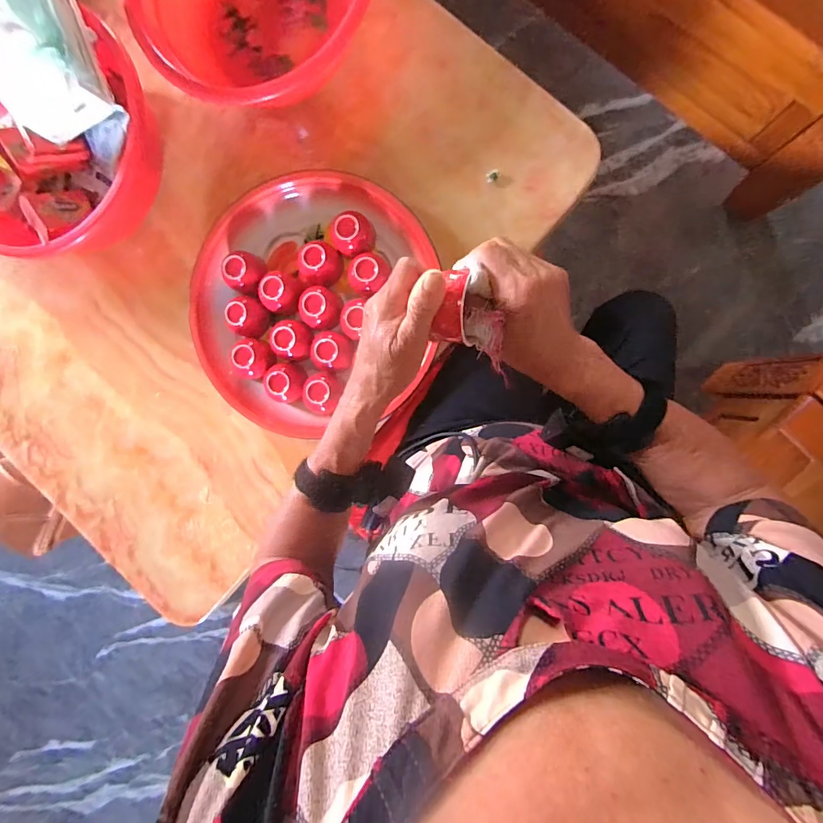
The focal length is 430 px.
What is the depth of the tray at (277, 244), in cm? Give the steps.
Edge pixels: (383, 188), (228, 404)
Actual span ≈ 34.6 cm
Apparent span = √((383 − 228)² + (404 − 188)²) = 266 px
Depth = focal length × actual span ÷ apparent span = 430 × 34.6 ÷ 266 = 55.9 cm
